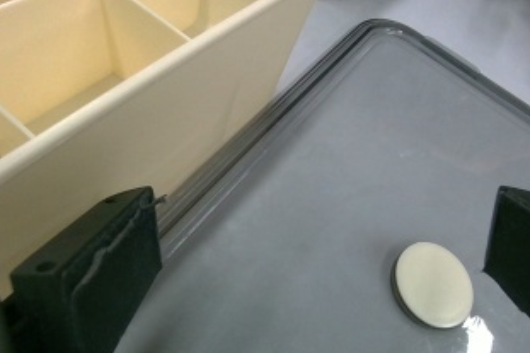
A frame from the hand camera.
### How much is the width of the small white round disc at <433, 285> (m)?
0.034 metres

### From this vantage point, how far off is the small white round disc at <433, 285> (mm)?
152 millimetres

